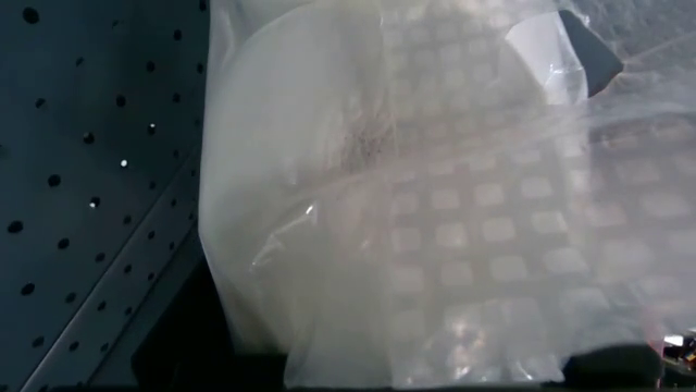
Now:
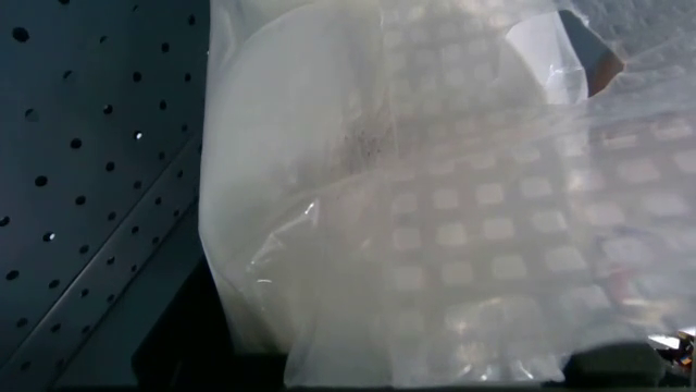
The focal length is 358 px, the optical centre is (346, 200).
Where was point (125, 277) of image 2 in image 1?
[95, 360]
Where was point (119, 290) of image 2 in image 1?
[88, 376]
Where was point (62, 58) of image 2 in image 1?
out of view
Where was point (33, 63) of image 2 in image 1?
out of view
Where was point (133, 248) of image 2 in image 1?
[101, 327]
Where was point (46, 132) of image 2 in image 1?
out of view
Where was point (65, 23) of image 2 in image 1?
out of view
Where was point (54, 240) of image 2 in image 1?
out of view
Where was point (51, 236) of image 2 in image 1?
out of view
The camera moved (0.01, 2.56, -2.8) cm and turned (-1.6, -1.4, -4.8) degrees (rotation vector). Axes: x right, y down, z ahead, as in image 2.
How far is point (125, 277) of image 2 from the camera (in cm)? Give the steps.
In image 1: (95, 360)
Lens distortion: small
Without the rotation = (95, 360) rotated by (1.6, 1.4, 4.8) degrees = (99, 325)
Shift in y = 325 - 277 = 48 px
Pixels from centre = 325 - 200 = 125 px
Depth = (focal length × move down - pixels from centre × move ahead) / shift = (358 × 2.56 - 125 × (-2.8)) / 48 = (916.48 - (-350)) / 48 = 1266.48 / 48 = 26.4 cm
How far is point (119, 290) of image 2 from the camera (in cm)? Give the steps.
In image 1: (88, 376)
Lens distortion: small
Without the rotation = (88, 376) rotated by (1.6, 1.4, 4.8) degrees = (91, 340)
Shift in y = 340 - 290 = 50 px
Pixels from centre = 340 - 200 = 140 px
Depth = (focal length × move down - pixels from centre × move ahead) / shift = (358 × 2.56 - 140 × (-2.8)) / 50 = (916.48 - (-392)) / 50 = 1308.48 / 50 = 26.2 cm
